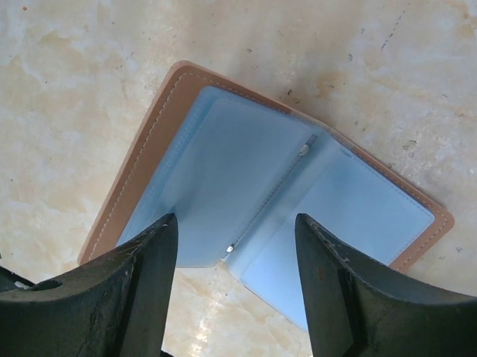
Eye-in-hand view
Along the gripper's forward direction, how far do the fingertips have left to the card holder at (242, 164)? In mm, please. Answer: 11 mm
